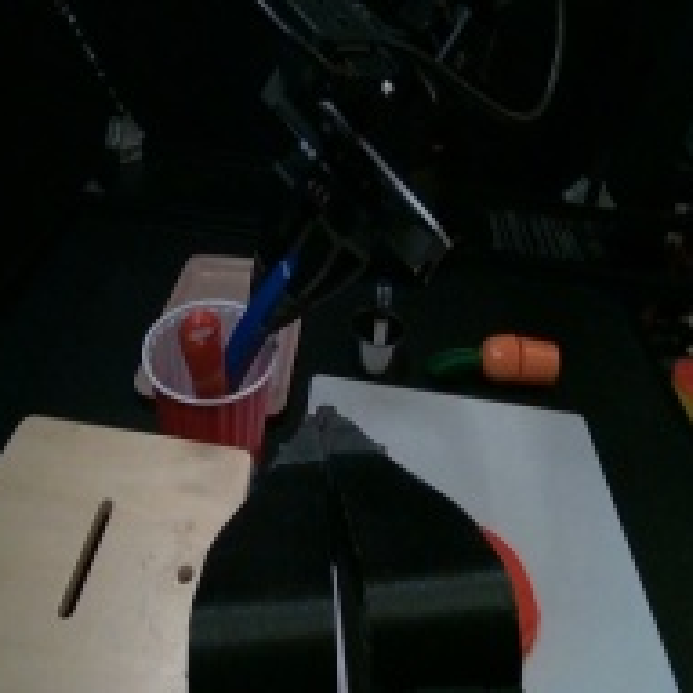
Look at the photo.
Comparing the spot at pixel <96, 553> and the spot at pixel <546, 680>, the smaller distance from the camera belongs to the spot at pixel <546, 680>.
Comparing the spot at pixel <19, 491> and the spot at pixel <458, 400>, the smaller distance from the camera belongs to the spot at pixel <19, 491>.
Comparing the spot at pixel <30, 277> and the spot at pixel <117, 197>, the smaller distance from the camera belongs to the spot at pixel <30, 277>.
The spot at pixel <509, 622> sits 73 mm from the camera.
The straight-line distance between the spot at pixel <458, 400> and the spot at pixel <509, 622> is 500 mm.
